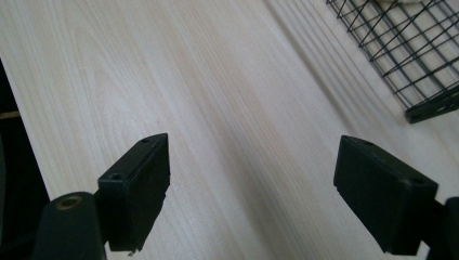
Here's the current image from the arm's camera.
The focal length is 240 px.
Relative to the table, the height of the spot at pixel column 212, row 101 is zero centimetres.
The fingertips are five centimetres off the table.
